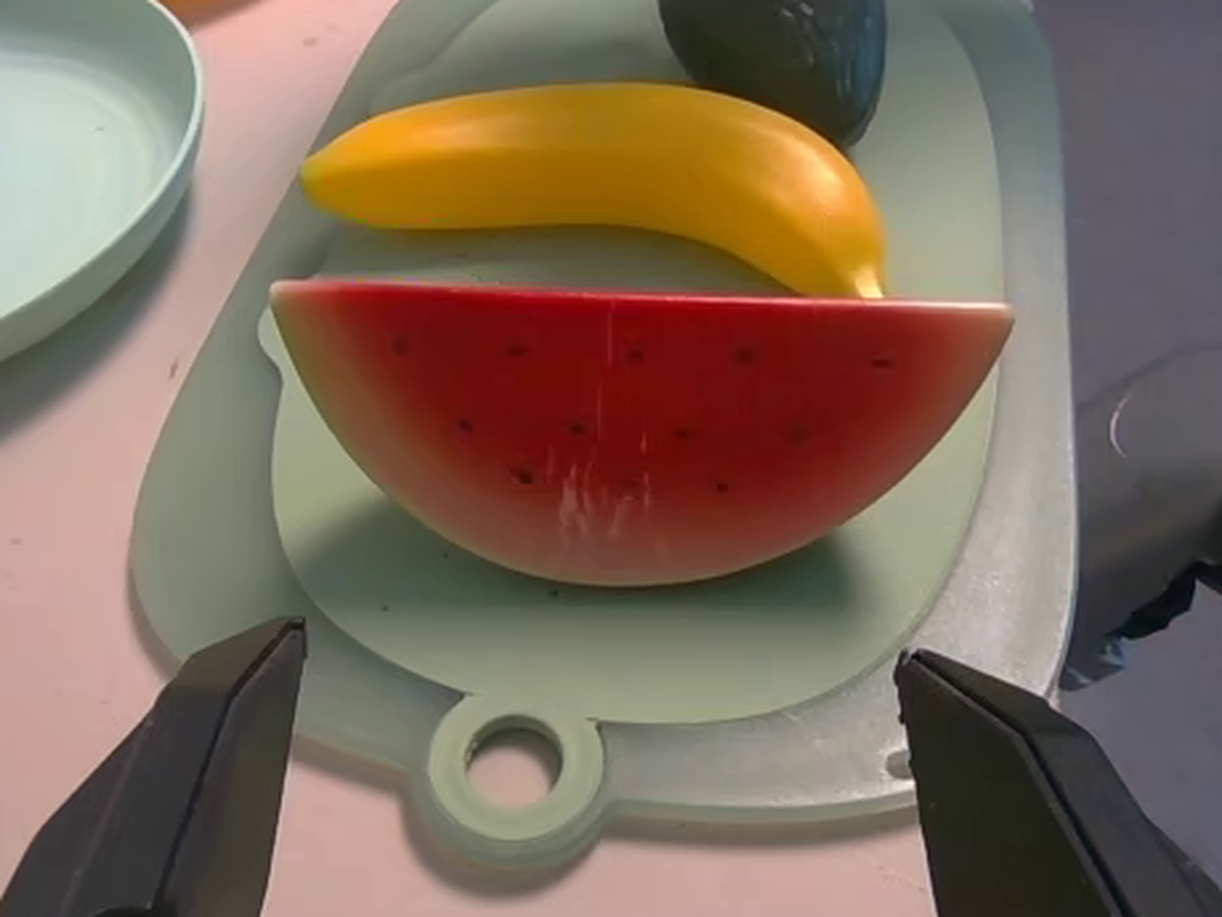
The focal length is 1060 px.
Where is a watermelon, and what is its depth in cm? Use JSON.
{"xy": [583, 437], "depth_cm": 19.4}
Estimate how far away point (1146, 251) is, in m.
1.182
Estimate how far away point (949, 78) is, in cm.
31.0
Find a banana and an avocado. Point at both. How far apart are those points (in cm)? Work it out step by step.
Banana: at (702, 166), depth ≈ 26.0 cm
Avocado: at (790, 41), depth ≈ 28.4 cm
Difference across the image ≈ 5.3 cm
Depth difference = 28.4 - 26.0 = 2.4 cm
Distance = √(difference across the image² + depth difference²) = √(5.3² + 2.4²) = 5.8 cm
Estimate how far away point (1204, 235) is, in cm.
118.5
